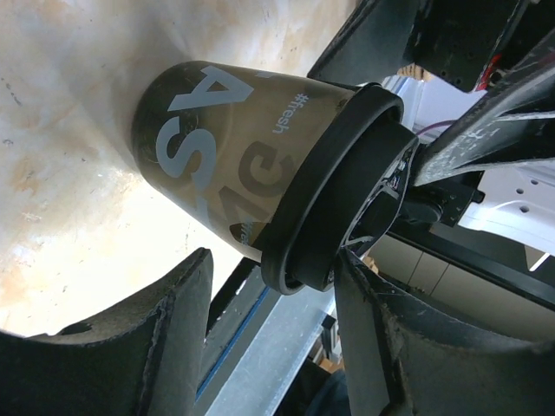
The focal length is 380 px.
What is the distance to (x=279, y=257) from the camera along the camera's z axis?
125mm

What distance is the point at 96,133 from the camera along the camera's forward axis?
0.506 ft

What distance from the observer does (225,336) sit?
37.9 centimetres

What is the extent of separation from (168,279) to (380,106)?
85mm

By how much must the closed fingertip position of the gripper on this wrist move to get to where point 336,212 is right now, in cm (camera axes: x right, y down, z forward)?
(2.1, -1.8, -3.0)

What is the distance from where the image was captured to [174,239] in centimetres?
23.5

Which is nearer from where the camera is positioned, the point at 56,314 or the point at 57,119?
the point at 57,119

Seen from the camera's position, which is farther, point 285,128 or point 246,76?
point 246,76

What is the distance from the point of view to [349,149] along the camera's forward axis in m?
0.119

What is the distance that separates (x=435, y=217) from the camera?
40.3 cm

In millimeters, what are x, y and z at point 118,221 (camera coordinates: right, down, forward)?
(-80, 7, 186)

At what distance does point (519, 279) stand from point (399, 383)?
4211 mm

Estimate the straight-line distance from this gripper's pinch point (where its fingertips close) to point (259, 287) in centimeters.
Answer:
26.1

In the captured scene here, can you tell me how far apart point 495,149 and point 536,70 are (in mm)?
38

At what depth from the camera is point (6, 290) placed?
14.8 cm

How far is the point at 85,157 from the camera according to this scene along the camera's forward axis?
0.154 meters

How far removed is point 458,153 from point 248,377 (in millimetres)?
451

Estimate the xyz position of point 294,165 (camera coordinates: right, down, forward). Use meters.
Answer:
(0.005, -0.014, 0.121)

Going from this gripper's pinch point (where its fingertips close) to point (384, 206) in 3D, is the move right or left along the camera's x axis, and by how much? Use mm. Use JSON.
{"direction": "right", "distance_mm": 47}

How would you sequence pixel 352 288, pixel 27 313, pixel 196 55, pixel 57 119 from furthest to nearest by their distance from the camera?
pixel 196 55 → pixel 27 313 → pixel 57 119 → pixel 352 288

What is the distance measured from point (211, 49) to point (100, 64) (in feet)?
0.214

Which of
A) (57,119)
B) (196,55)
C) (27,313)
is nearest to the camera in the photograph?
(57,119)

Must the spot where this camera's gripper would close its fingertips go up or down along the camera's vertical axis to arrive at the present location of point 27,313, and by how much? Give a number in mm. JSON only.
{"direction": "down", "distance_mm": 27}

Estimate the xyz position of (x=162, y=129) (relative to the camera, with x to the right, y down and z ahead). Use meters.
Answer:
(-0.047, -0.032, 0.153)

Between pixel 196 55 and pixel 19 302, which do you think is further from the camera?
pixel 196 55

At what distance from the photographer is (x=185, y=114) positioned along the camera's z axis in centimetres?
14.7

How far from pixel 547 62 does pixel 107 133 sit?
0.551 feet
